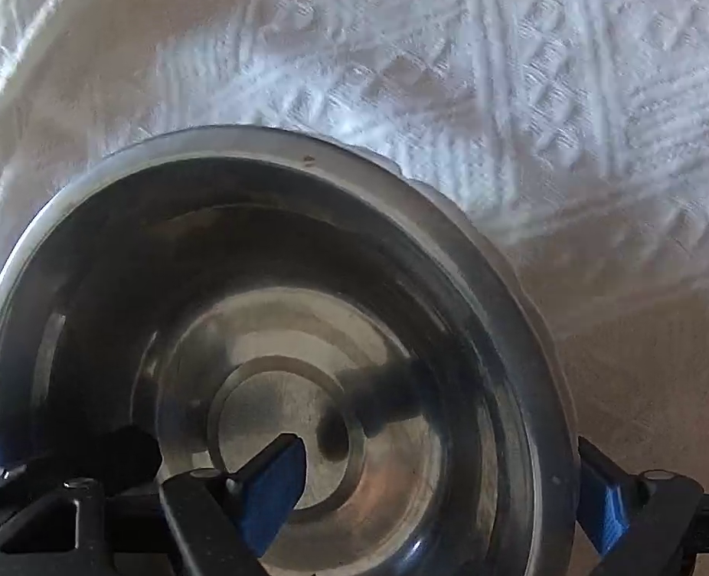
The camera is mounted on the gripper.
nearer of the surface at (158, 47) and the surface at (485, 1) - The surface at (485, 1).
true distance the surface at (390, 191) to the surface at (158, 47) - 15.1 cm.
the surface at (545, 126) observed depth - 16.8 cm.
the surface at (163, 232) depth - 14.3 cm.
